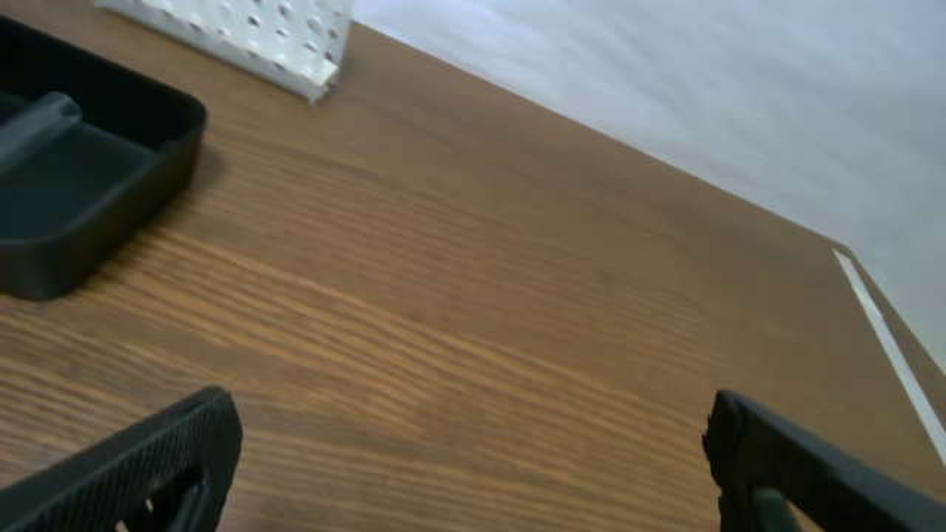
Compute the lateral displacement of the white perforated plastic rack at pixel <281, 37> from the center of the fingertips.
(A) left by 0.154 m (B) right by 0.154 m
A
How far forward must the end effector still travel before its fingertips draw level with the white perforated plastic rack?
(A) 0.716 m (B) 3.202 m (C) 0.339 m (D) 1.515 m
C
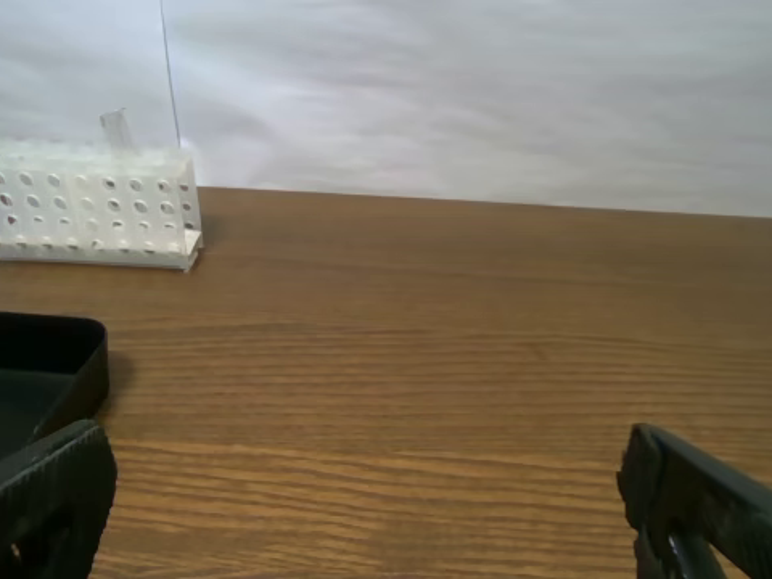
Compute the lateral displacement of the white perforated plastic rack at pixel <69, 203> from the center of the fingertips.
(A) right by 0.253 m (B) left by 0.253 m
B
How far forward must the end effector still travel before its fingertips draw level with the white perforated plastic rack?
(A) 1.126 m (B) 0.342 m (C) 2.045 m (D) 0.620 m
B
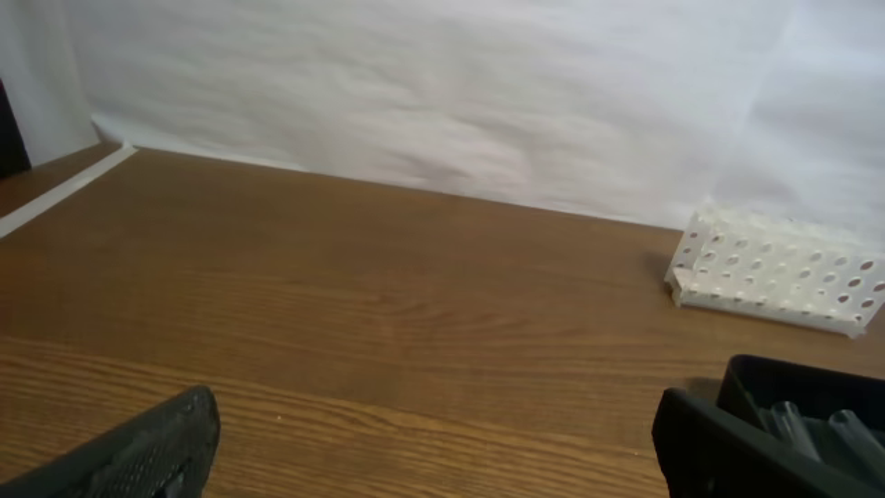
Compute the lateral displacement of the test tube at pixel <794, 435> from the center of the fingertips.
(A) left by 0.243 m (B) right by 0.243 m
B
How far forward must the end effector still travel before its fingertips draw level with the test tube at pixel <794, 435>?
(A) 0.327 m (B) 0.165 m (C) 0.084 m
B
